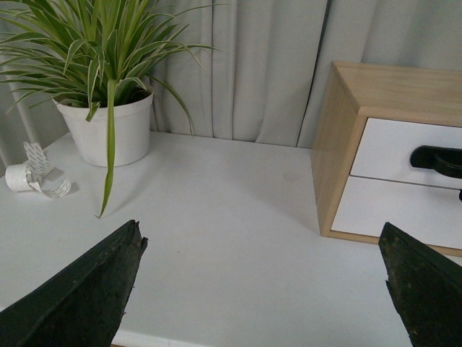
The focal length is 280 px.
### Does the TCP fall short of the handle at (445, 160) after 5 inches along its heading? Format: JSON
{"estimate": true}

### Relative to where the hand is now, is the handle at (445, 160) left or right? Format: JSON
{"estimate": "right"}

